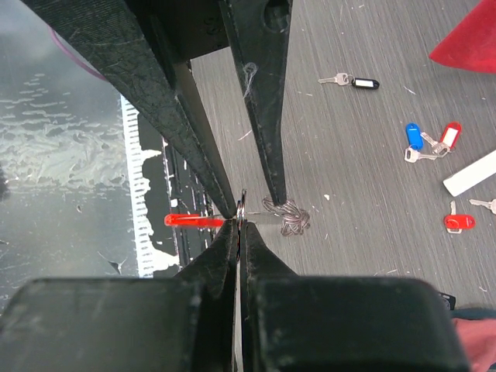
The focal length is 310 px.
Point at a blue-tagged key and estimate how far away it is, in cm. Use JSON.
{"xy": [414, 133], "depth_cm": 50.7}
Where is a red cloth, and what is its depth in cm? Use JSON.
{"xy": [469, 46], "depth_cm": 36.8}
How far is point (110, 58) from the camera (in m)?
0.085
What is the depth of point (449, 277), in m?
0.468
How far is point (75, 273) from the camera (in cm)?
50.7
